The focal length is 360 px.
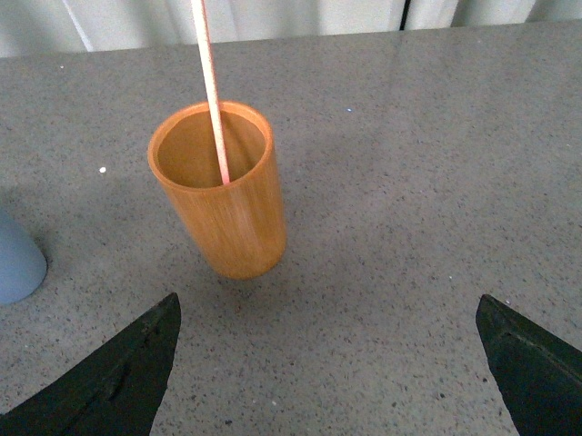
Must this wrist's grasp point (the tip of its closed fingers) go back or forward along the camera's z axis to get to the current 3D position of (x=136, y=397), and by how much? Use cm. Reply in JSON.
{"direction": "back", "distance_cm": 2.4}

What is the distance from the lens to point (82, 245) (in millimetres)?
346

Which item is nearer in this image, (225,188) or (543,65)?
(225,188)

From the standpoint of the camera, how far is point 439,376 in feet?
0.880

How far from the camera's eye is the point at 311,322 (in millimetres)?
295

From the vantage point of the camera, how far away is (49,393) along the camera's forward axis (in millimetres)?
63

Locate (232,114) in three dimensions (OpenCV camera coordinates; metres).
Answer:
(-0.041, -0.075, 0.252)

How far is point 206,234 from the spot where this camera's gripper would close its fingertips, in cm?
16.5

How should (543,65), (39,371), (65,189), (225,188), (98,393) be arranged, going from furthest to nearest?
(543,65)
(65,189)
(39,371)
(225,188)
(98,393)

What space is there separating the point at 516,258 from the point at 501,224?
35 mm

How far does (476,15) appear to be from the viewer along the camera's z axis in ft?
1.741

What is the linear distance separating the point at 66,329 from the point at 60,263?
0.222 ft

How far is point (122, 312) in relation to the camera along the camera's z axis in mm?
308

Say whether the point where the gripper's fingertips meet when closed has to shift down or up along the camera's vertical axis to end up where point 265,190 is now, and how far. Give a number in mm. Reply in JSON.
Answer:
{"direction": "up", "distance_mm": 43}

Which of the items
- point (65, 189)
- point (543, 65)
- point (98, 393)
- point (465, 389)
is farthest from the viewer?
point (543, 65)

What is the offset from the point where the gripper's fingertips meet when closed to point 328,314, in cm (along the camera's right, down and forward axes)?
(2.3, 5.4, 19.7)

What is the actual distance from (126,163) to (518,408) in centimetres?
41.1

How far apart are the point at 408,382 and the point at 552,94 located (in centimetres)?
39.2

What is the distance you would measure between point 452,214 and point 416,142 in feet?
0.323

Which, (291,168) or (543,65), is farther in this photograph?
(543,65)

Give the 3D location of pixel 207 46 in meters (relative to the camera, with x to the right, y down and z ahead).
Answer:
(-0.052, -0.110, 0.224)

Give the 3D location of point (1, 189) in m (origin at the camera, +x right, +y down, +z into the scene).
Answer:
(-0.315, -0.036, 0.389)

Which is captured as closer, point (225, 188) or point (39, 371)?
point (225, 188)

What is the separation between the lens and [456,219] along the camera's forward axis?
0.342 meters

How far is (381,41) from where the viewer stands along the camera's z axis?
0.506 meters

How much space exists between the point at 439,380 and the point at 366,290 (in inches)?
3.38

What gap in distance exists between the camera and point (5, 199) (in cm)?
38.2
